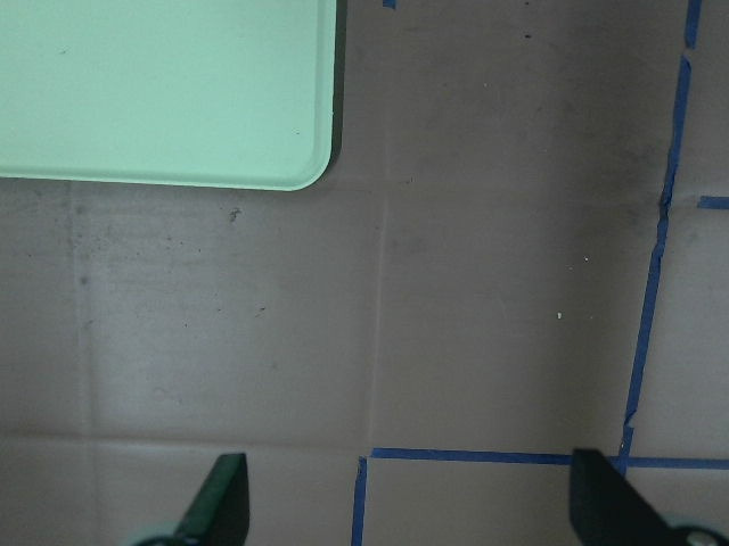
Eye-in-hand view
From where the picture was taken, point (343, 407) is about 46.3 cm away.
Measured from the camera, point (603, 67) is 41.3 cm away.
The depth of point (391, 394) is 46.2 cm.
Point (603, 67) lies at a distance from point (687, 96) of about 7.3 cm.
Point (601, 369) and point (343, 407) sit about 22.9 cm from each other.
The camera's distance to point (594, 183) comes out to 43.1 cm.
Looking through the camera, point (635, 373) is about 46.4 cm away.
